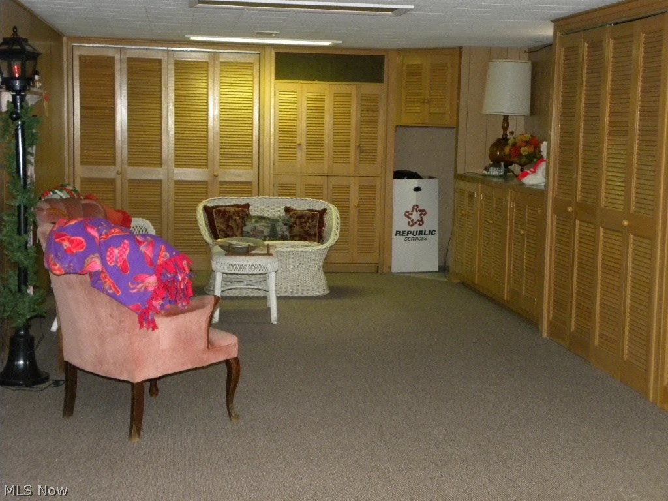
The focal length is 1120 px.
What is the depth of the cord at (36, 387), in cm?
588.0
